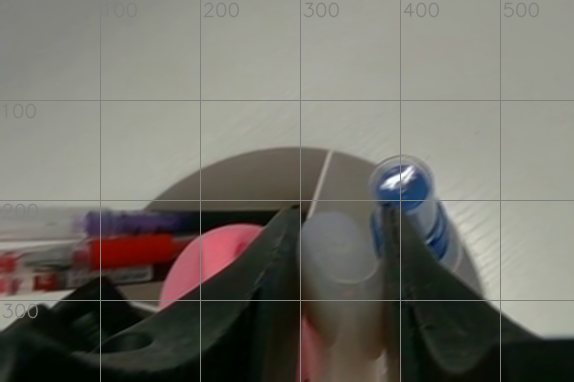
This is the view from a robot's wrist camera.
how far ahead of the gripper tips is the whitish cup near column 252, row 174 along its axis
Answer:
7 cm
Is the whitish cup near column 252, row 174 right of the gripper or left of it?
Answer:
Left
